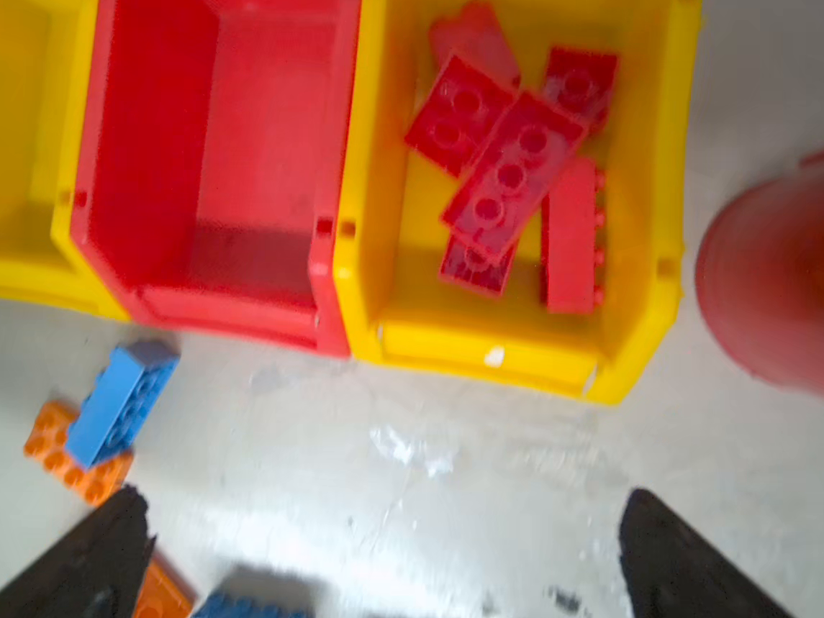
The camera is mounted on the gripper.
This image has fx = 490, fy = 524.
1. Keeping the orange brick at [96, 482] where it is, which way must the red lego at [537, 134] be moved to reach it, right or left?
left
2. Which direction on screen, down or up, brings the orange brick at [96, 482] to the red lego at [537, 134]?
up
3. Along the gripper's pointing axis, does a displacement of 20 cm bring the fingertips beyond the plane level with the red lego at [537, 134]? (yes/no)
yes
